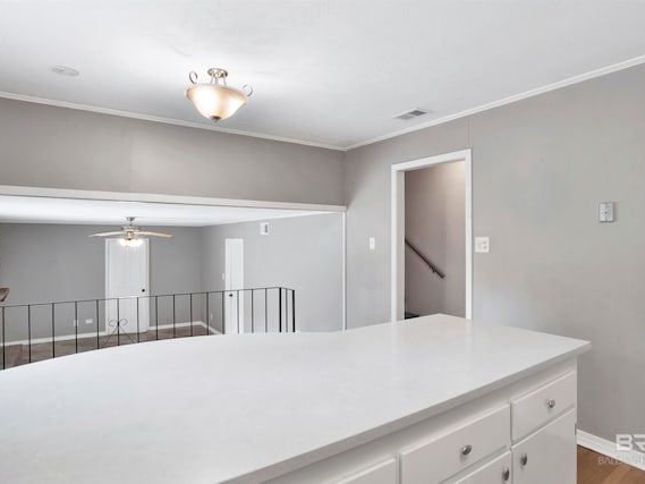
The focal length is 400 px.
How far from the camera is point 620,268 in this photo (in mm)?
2449

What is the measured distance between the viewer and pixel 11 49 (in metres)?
2.32

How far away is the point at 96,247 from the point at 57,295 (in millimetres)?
1154

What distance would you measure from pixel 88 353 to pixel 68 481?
3.16ft

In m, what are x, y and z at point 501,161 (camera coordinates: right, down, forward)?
(1.40, -0.63, 3.11)

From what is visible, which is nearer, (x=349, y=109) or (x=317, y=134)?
(x=349, y=109)

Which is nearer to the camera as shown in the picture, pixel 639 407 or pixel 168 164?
pixel 639 407

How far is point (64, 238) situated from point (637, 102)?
9.05 metres

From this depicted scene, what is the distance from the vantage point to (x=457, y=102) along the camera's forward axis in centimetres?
314

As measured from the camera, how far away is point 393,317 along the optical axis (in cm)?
415

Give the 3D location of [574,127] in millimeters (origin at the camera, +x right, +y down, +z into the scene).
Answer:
(1695, -770, 2676)

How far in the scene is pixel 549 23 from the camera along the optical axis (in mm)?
2007

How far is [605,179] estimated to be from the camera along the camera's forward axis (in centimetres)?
252

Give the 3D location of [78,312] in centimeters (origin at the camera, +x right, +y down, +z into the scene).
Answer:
(-495, 143, 824)

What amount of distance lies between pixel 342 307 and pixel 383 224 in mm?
1154

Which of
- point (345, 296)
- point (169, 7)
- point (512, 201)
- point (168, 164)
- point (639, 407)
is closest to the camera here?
point (169, 7)

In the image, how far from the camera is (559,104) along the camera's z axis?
2.75 meters

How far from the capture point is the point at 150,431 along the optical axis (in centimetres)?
97

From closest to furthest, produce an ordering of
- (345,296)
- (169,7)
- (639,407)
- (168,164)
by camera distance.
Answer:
(169,7) → (639,407) → (168,164) → (345,296)

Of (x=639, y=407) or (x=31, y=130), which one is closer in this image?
(x=639, y=407)

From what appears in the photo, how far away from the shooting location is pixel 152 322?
9.18 m

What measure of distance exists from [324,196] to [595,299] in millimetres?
2806

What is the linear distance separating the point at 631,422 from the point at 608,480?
1.29 feet
